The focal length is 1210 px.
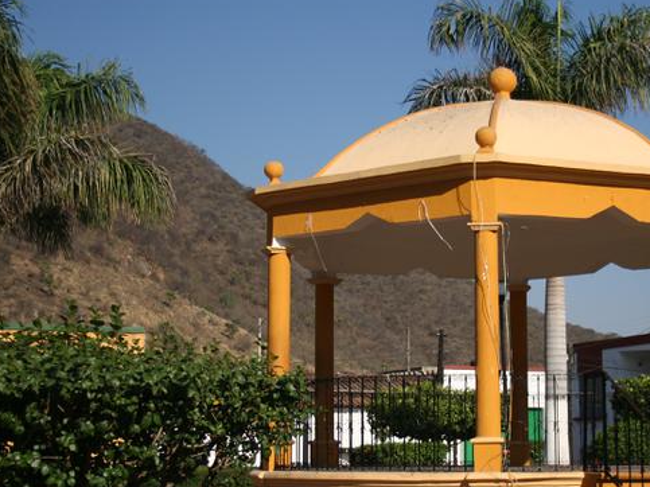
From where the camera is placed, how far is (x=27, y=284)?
52.5 meters

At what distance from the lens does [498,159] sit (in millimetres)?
11794

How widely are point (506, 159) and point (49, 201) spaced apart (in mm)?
10638

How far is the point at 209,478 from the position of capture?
28.6 feet

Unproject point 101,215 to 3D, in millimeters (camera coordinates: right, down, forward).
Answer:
(-3879, -476, 21329)

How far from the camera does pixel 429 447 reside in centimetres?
2733

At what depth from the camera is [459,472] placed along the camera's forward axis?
11572 millimetres

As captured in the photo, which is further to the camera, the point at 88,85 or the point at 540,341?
the point at 540,341

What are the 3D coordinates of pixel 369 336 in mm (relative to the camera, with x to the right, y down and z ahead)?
(2592, 5462, 70356)

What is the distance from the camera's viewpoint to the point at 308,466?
45.3ft

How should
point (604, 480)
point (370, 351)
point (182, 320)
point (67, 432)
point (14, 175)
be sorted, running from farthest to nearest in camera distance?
point (370, 351) → point (182, 320) → point (14, 175) → point (604, 480) → point (67, 432)

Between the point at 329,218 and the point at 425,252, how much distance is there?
3249mm

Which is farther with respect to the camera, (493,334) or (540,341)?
(540,341)

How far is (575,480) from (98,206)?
460 inches

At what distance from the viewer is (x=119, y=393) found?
780 centimetres

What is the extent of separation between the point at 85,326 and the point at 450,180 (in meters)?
4.84

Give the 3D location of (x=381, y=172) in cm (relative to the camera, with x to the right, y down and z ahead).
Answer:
(58, -73, 1242)

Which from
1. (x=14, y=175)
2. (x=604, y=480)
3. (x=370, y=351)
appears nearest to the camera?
(x=604, y=480)

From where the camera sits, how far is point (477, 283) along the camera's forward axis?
11929 mm

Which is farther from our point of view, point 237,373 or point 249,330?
point 249,330

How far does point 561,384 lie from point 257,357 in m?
24.6

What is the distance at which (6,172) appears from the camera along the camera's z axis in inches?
804

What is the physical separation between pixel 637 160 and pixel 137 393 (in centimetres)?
694
